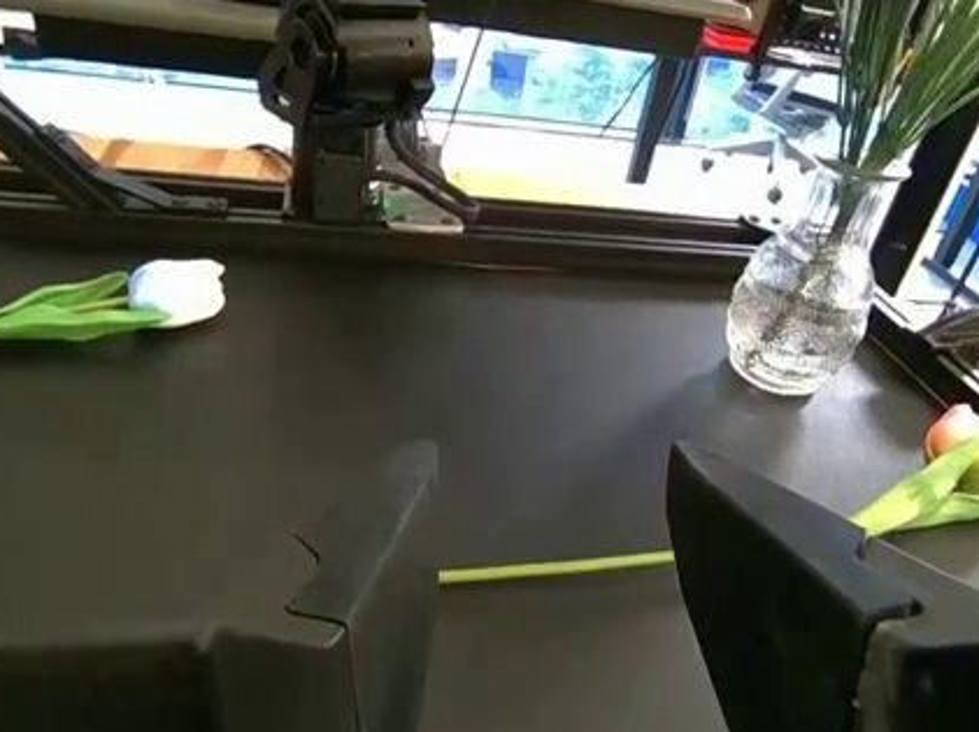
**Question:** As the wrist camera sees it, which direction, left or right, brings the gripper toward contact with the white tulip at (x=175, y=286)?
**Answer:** Left.

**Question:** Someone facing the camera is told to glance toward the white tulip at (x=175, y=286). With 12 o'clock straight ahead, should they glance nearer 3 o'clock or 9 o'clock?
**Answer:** 3 o'clock.

